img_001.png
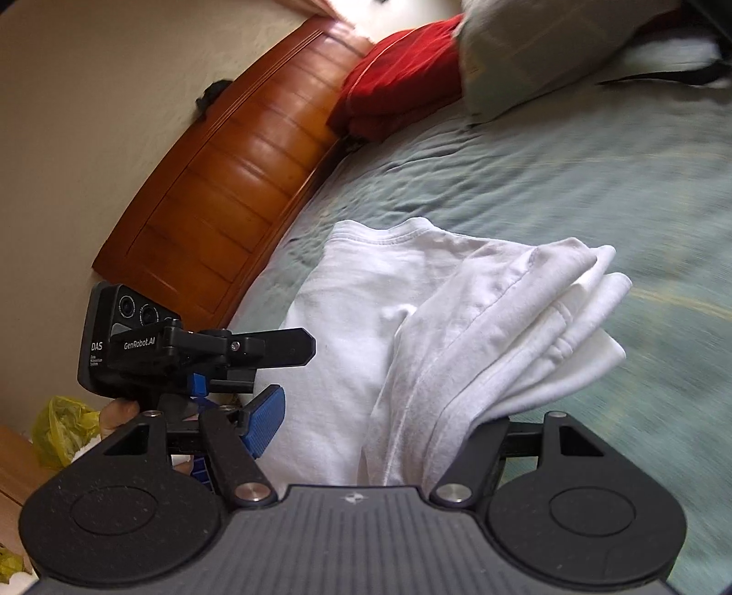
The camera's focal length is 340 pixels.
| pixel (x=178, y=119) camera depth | 102 centimeters |
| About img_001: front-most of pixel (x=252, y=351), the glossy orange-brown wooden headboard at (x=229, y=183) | pixel (x=252, y=351) |
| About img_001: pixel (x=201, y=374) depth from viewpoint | 23 centimeters |
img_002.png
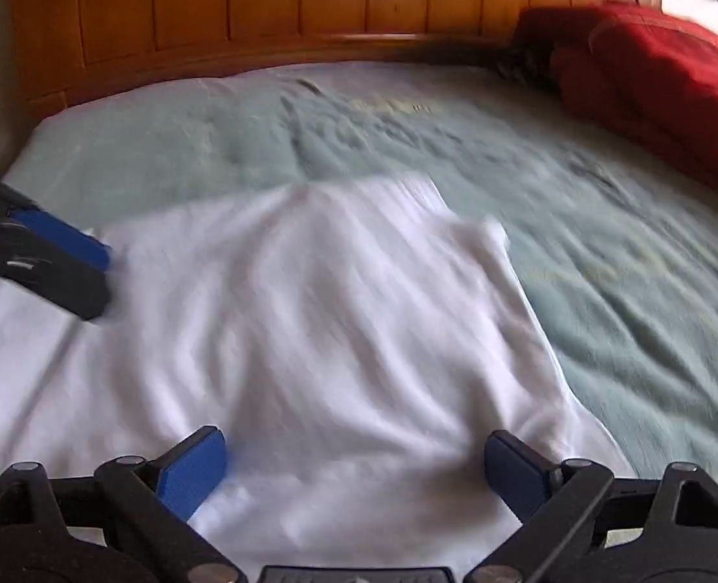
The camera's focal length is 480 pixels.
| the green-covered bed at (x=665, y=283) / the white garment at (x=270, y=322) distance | 26 centimeters |
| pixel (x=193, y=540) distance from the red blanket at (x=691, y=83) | 69 centimeters |
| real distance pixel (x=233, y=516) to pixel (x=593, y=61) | 75 centimeters |
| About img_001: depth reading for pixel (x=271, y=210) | 115 centimeters |
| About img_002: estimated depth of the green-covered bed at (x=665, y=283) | 28 centimeters |
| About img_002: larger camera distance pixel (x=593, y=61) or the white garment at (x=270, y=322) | pixel (x=593, y=61) |
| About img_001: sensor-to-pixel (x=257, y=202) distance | 112 centimeters |
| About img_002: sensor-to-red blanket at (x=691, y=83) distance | 48 centimeters |
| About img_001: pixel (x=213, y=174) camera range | 106 centimeters |
